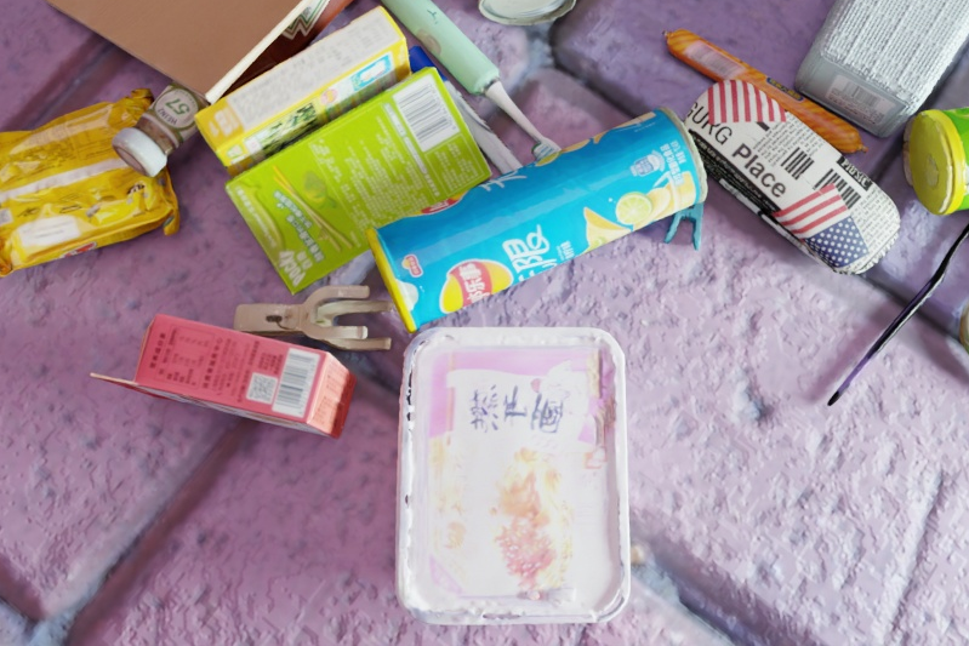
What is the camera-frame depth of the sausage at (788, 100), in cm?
78.0
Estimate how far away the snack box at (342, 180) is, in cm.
73.3
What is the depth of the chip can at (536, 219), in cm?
71.1
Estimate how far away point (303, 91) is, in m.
0.718
